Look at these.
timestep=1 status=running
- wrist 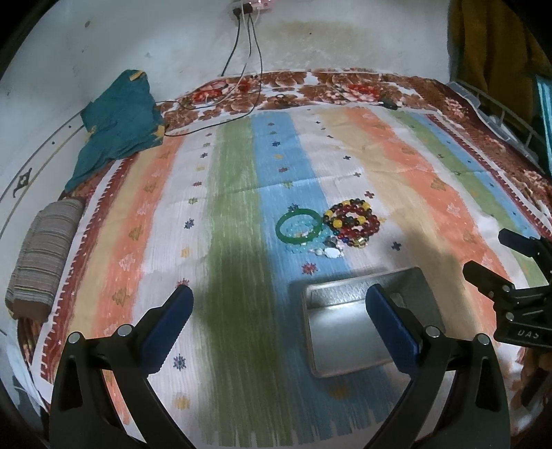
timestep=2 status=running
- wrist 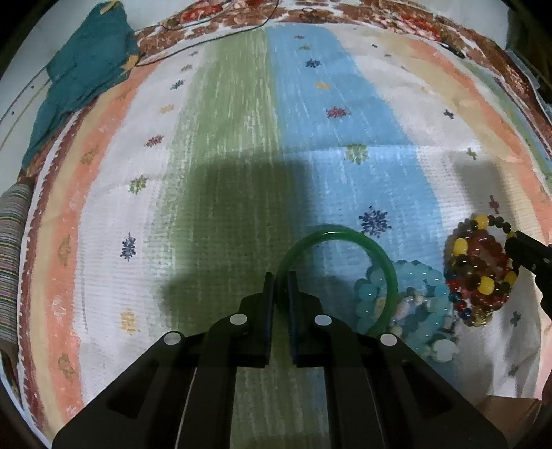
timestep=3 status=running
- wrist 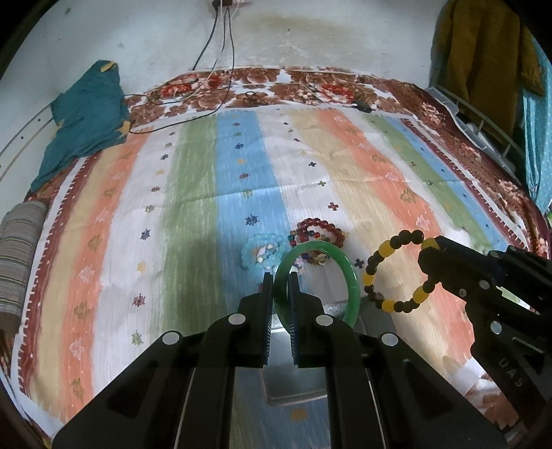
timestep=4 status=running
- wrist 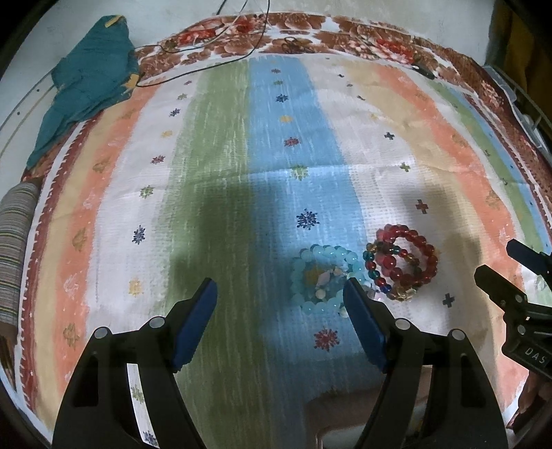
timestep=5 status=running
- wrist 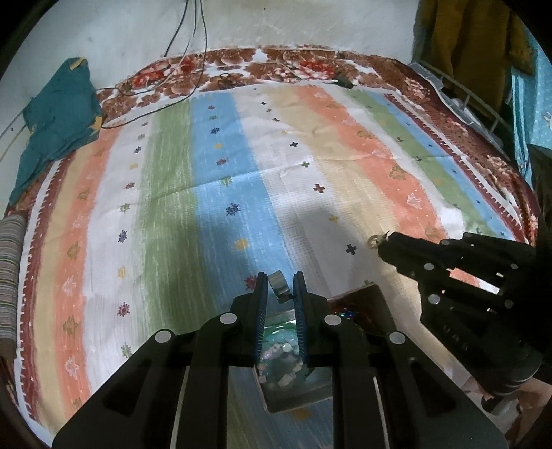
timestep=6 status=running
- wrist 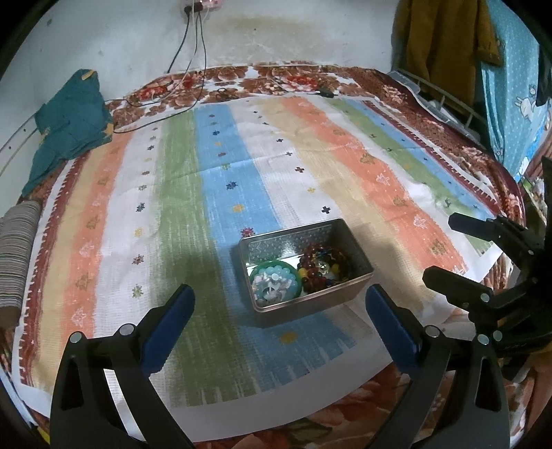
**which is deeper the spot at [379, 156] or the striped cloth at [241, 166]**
The spot at [379, 156]

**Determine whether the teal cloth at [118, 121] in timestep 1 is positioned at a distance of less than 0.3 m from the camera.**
No

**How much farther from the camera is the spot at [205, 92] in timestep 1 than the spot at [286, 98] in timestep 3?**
0.102 m

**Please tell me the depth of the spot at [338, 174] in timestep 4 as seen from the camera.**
0.234 m

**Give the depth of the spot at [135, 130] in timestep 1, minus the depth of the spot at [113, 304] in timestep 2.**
0.479 m

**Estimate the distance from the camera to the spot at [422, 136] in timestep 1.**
0.521 m

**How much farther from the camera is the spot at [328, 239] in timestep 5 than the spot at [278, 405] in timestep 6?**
0.132 m

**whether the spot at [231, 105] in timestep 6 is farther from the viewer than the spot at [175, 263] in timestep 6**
Yes

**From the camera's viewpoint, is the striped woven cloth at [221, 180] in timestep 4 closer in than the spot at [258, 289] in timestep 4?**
No

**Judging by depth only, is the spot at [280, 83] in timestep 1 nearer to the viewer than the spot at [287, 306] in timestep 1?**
No

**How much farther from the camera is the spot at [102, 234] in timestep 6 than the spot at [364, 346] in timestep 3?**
0.234 m

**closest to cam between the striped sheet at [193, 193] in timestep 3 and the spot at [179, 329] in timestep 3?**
The spot at [179, 329] in timestep 3

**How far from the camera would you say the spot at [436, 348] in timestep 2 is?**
0.096 m

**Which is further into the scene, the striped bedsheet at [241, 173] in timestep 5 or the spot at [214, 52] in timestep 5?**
The spot at [214, 52] in timestep 5

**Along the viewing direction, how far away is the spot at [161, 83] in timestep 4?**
0.372 m

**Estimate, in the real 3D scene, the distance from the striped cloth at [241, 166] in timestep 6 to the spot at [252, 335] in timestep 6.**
0.332 m

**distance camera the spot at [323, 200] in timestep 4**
0.221 m

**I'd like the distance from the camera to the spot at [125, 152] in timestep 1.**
0.587 m

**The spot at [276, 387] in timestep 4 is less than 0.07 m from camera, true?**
No

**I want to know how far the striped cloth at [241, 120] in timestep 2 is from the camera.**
0.180 m

